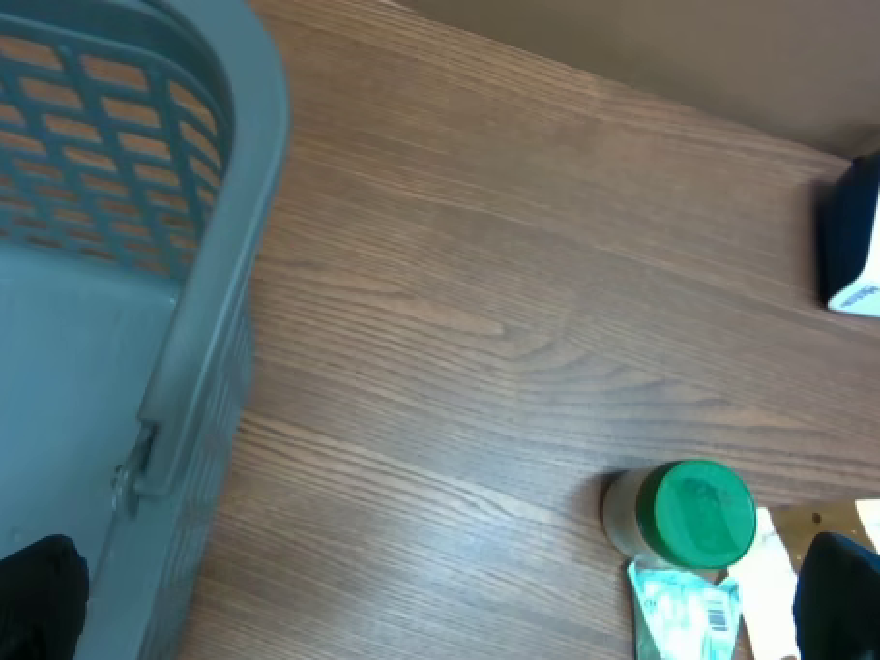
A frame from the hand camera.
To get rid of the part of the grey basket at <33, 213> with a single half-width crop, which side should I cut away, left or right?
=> left
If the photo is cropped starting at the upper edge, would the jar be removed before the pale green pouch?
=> yes
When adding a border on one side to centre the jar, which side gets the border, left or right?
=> right
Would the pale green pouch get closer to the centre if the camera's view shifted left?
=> no
